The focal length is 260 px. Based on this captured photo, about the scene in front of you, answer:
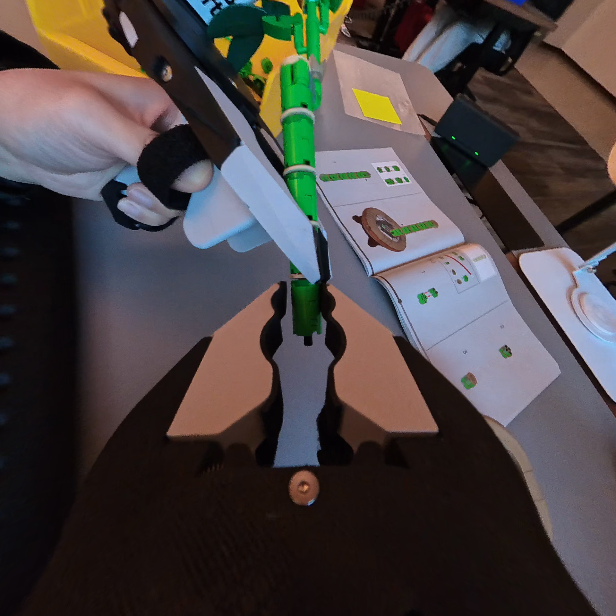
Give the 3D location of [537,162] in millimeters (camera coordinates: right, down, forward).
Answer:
(2194, -1385, 2466)

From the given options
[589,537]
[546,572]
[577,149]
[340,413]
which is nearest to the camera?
[546,572]

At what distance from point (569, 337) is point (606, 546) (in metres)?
0.21

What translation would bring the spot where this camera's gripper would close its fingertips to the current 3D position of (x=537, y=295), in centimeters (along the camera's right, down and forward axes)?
(32.5, -0.5, 21.1)

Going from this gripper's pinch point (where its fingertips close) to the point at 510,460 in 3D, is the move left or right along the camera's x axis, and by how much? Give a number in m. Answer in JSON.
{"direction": "right", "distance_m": 0.047}

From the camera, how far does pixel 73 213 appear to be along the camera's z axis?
0.712 ft

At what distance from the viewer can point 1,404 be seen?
0.454ft

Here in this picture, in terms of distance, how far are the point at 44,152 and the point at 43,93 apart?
1.03 inches

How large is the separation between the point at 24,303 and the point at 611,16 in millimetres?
7726

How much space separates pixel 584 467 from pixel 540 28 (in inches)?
103.02

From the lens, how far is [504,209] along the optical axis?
436 millimetres

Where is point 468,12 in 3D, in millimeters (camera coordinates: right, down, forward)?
(969, -1780, 1556)

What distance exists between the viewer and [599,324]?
352mm

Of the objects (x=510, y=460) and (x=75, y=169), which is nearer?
(x=510, y=460)

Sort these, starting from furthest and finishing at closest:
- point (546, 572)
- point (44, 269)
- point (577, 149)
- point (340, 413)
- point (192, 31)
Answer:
point (577, 149)
point (44, 269)
point (192, 31)
point (340, 413)
point (546, 572)

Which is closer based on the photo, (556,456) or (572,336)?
(556,456)

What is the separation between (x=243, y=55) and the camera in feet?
0.55

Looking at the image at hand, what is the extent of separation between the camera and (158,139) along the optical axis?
0.380 feet

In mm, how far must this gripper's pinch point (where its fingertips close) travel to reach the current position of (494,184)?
501

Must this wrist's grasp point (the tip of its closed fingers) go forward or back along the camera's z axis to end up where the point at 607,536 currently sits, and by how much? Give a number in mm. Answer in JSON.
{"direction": "forward", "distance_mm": 81}

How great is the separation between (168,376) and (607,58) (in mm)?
7570

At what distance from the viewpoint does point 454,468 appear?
57mm

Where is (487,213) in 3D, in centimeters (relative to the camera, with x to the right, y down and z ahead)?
(28.8, -15.1, 41.4)

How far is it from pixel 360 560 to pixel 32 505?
0.581 feet

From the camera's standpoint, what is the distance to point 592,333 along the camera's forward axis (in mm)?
351

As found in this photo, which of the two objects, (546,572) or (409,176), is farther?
(409,176)

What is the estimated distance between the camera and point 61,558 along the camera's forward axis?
4.5 cm
